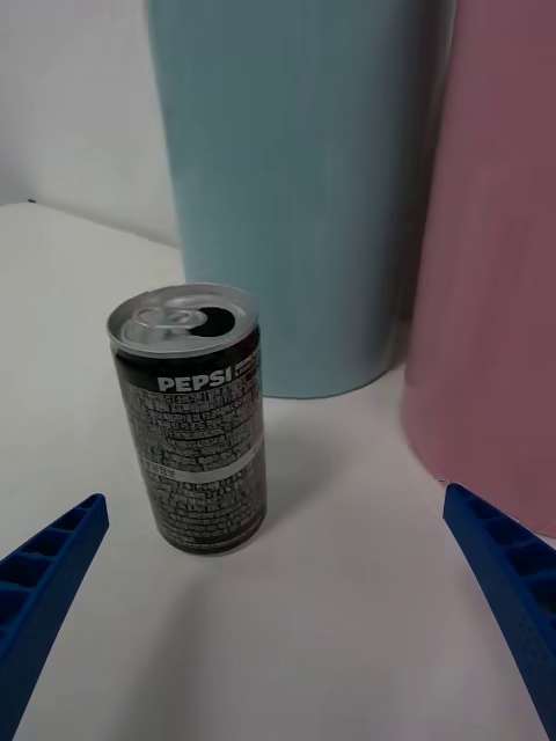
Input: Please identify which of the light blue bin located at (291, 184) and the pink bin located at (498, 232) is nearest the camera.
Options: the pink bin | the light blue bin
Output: the pink bin
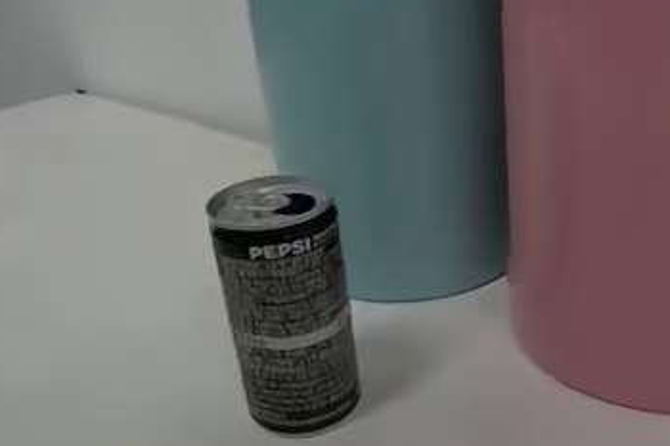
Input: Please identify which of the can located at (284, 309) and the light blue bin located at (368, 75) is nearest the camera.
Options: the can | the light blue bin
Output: the can
